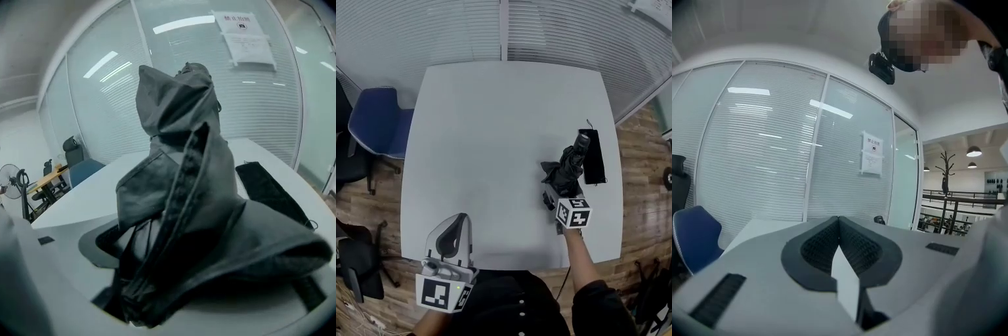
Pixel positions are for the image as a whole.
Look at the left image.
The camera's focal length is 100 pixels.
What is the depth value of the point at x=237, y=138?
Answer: approx. 56.7 centimeters
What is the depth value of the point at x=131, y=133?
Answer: approx. 77.6 centimeters
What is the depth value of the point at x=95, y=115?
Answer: approx. 77.8 centimeters
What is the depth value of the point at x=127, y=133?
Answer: approx. 78.8 centimeters
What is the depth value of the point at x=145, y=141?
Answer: approx. 77.9 centimeters
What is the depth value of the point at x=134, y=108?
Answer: approx. 66.9 centimeters
